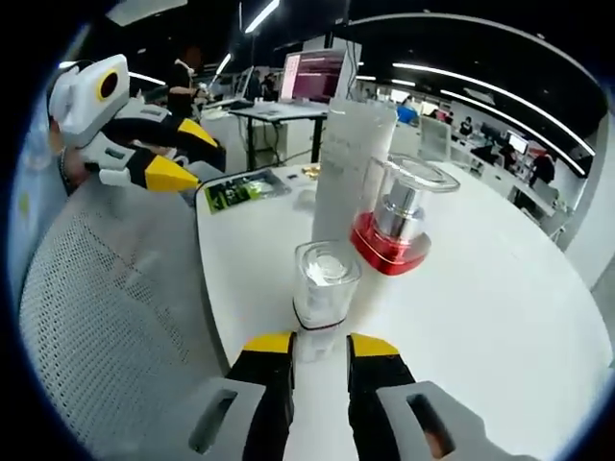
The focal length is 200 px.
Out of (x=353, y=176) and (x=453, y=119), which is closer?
(x=353, y=176)

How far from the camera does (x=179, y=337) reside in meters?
0.153

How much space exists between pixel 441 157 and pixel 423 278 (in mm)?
1911

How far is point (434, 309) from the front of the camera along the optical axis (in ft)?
0.703

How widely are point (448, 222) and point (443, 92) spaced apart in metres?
5.509

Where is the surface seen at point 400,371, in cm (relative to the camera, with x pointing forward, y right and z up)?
(6.6, 3.3, -5.4)

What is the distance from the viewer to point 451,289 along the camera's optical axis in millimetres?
240

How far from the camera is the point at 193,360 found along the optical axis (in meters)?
0.141

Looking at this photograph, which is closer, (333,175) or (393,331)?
(333,175)

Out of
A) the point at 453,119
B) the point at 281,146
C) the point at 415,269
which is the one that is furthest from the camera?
the point at 453,119

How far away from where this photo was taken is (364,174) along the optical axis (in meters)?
0.105

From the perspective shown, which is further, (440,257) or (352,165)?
(440,257)

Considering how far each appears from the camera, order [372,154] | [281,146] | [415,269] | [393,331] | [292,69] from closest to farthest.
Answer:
[372,154], [393,331], [415,269], [292,69], [281,146]

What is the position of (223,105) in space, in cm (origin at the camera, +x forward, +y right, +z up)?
(102.2, -64.9, 90.6)

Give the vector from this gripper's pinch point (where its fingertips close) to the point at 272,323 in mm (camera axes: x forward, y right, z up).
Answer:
(58, -59, -27)

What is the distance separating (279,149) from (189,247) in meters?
1.977

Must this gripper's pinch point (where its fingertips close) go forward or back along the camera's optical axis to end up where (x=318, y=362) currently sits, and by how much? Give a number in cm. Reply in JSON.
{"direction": "forward", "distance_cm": 3.3}

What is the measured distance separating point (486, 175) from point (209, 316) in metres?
2.575

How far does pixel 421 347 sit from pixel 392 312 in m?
0.053

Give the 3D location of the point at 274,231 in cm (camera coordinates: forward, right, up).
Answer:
(29.0, -6.7, 1.2)

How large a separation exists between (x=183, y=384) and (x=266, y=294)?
5.34 inches

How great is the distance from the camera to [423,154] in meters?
1.832

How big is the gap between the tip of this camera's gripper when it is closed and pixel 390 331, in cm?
9.8

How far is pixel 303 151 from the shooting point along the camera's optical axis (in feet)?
6.409

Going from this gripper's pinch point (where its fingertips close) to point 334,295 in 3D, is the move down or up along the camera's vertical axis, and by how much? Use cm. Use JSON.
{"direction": "up", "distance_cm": 3.0}

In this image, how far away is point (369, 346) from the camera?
0.087 metres

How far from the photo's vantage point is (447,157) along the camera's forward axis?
5.052 ft
